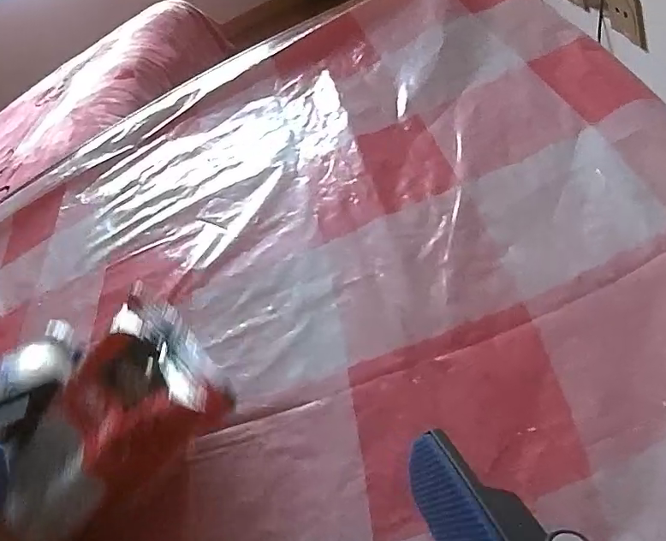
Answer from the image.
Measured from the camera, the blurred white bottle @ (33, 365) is 7 inches away.
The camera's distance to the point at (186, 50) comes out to 47 inches.
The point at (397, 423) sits 6 inches from the camera.
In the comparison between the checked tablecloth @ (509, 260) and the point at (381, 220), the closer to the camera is the checked tablecloth @ (509, 260).
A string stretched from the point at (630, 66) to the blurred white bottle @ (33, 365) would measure 36 inches.
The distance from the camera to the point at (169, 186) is 11 inches.
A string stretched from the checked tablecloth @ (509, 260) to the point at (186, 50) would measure 49 inches.
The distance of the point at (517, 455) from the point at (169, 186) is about 9 inches.
